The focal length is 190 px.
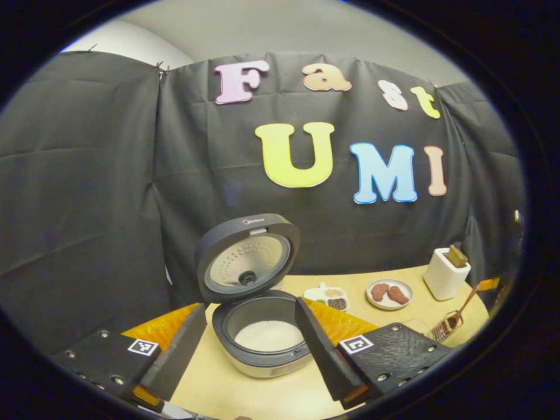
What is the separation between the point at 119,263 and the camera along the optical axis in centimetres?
52.0

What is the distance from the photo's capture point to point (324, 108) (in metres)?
0.76

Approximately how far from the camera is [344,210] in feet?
2.82

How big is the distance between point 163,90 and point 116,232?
3.097 ft

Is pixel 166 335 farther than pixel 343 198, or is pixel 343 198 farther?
pixel 343 198

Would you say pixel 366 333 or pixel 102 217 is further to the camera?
pixel 102 217

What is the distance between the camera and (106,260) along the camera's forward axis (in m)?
0.46

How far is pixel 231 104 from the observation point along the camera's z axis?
30.81 inches

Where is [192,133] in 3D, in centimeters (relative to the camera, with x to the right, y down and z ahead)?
(-42.5, -45.2, 79.8)

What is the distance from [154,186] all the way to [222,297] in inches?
29.08

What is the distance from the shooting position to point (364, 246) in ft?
2.91

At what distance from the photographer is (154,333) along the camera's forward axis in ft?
0.22

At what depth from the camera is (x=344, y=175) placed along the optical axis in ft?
2.72

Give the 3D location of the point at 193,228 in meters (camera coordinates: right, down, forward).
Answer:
(-0.438, 0.106, 0.871)

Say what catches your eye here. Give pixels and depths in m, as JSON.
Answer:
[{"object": "rice cooker", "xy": [265, 335], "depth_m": 0.404}]

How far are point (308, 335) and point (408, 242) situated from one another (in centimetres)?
107.6

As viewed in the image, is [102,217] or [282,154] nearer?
[102,217]

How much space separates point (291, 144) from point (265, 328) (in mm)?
820
